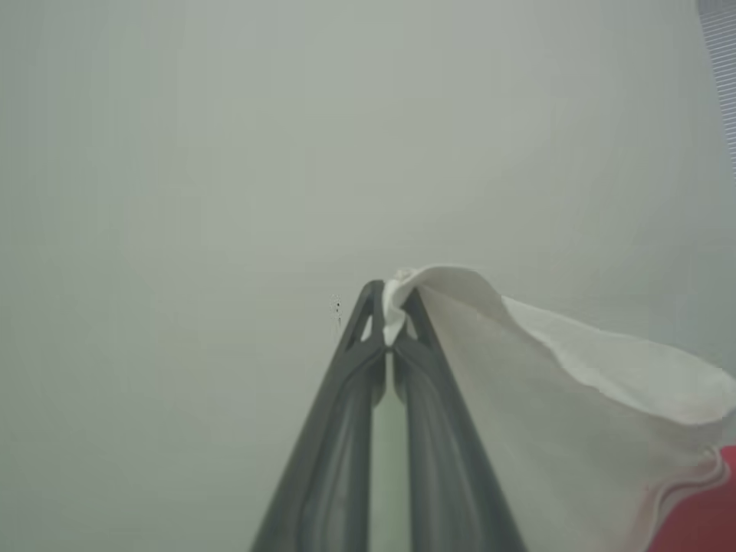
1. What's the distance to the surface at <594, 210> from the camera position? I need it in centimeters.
The depth is 74.1cm.
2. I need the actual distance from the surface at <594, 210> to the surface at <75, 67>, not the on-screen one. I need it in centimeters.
Approximately 92.3cm.
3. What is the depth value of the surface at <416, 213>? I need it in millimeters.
Approximately 687mm.
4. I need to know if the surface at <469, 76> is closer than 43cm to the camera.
no
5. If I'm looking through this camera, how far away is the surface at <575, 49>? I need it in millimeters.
I'd estimate 769mm.
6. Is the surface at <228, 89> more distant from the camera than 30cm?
yes
